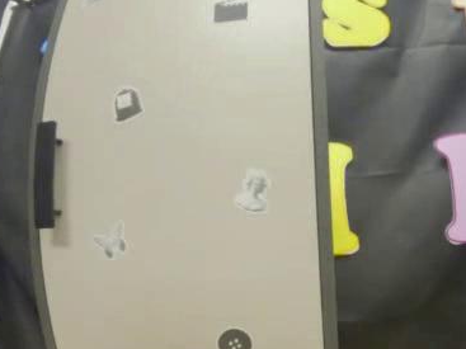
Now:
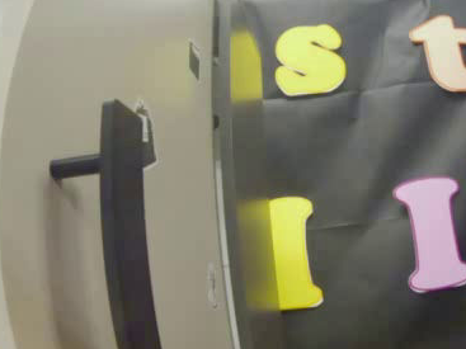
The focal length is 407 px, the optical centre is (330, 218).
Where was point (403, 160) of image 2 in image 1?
[442, 116]
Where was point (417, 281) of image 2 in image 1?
[453, 232]
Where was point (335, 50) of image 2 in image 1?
[380, 8]
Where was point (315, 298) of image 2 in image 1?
[352, 246]
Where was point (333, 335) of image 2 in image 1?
[368, 284]
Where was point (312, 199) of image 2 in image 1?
[353, 147]
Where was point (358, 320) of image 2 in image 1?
[394, 270]
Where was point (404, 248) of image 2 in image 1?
[442, 199]
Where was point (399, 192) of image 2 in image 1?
[439, 144]
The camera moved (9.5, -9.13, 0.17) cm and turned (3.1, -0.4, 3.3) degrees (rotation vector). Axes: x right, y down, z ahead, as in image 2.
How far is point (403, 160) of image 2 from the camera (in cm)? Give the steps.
Match in image 1: (442, 116)
Lens distortion: too large to triangulate
Depth by eye ~ 96.5 cm
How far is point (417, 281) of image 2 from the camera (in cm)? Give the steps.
Match in image 1: (453, 232)
Lens distortion: too large to triangulate
Depth by eye ~ 91.1 cm
